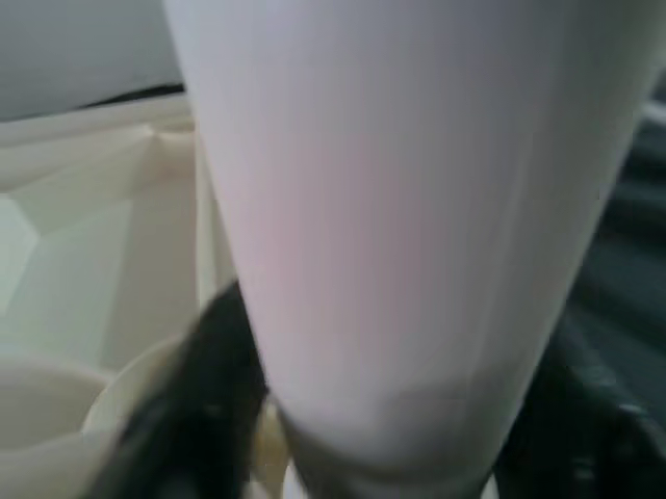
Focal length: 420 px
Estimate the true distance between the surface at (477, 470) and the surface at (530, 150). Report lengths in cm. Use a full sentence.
A string stretched from the surface at (477, 470) to the surface at (530, 150) would measure 4.7 cm.

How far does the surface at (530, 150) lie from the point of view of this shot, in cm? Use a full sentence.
The surface at (530, 150) has a depth from the camera of 4.3 cm.

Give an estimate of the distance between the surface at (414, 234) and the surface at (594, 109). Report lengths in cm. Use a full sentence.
The surface at (414, 234) and the surface at (594, 109) sit about 2.2 cm from each other.

